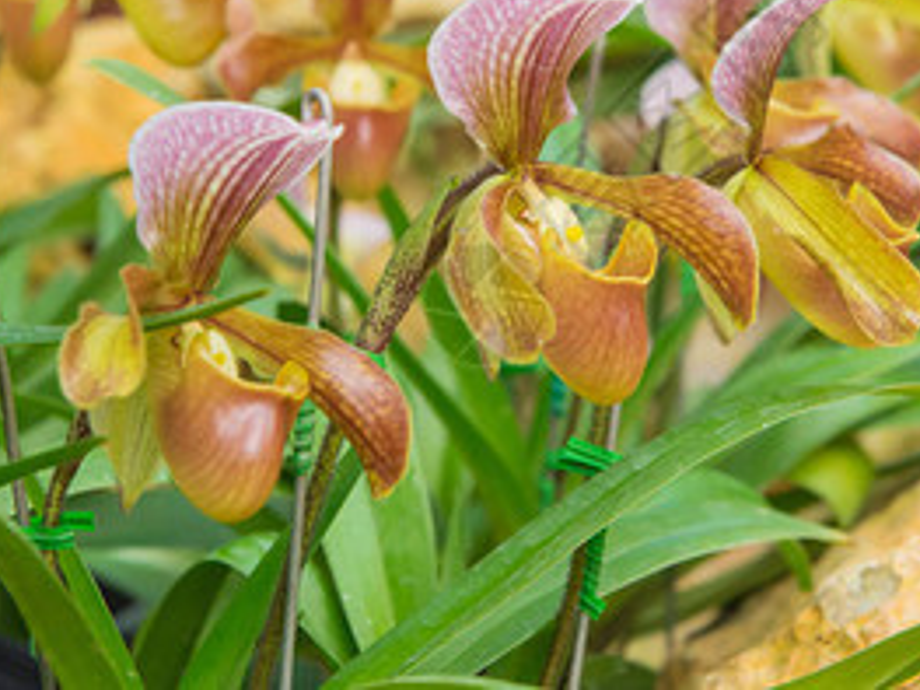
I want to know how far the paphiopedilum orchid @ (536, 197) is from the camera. 450 mm
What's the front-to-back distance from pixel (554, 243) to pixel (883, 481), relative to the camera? 201 mm
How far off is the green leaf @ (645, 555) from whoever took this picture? 540 mm
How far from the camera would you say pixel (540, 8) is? 434 mm
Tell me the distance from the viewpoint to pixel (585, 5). 434 mm
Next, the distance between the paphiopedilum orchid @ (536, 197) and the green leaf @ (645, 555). 123 mm
